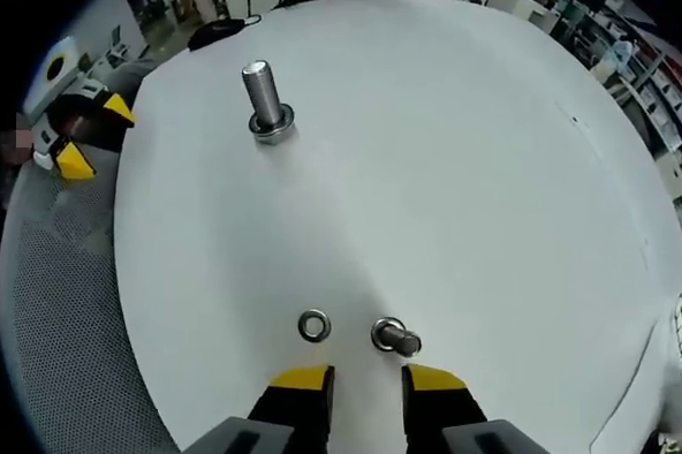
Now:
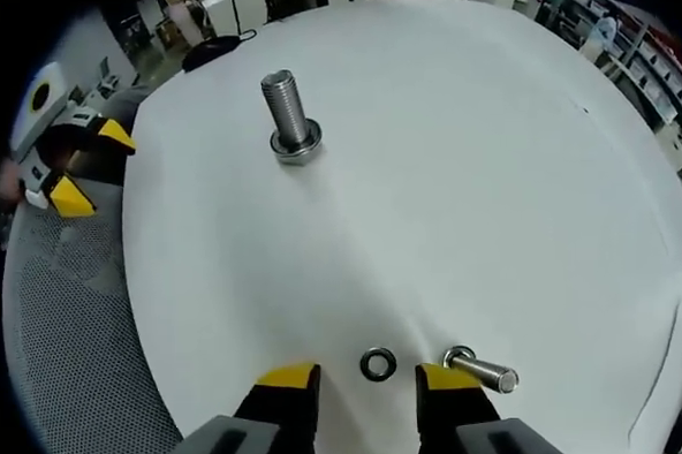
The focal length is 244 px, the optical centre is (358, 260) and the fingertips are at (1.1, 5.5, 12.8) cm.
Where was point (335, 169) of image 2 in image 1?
[304, 150]
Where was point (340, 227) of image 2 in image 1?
[307, 206]
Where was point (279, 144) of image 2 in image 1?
[256, 125]
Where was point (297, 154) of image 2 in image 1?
[271, 135]
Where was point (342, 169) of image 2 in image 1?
[310, 151]
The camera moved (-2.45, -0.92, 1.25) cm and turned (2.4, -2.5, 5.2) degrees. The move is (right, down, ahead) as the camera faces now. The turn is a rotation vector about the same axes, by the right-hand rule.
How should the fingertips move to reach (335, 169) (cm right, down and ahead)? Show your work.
Match in image 1: (304, 150)
Lens distortion: too large to triangulate
Estimated depth ≈ 15.9 cm
Right of the camera ≈ -1.5 cm
Down from the camera ≈ -6.2 cm
From the fingertips = (right, down, depth) - fingertips = (-1.5, -6.2, 15.9) - (1.1, 5.5, 12.8) = (-2.6, -11.7, 3.1) cm
Would the fingertips close on that exact spot? no
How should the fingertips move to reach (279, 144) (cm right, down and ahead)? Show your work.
Match in image 1: (256, 125)
Lens distortion: too large to triangulate
Estimated depth ≈ 14.9 cm
Right of the camera ≈ -5.5 cm
Down from the camera ≈ -8.0 cm
From the fingertips = (right, down, depth) - fingertips = (-5.5, -8.0, 14.9) - (1.1, 5.5, 12.8) = (-6.6, -13.5, 2.1) cm
Would the fingertips close on that exact spot? no
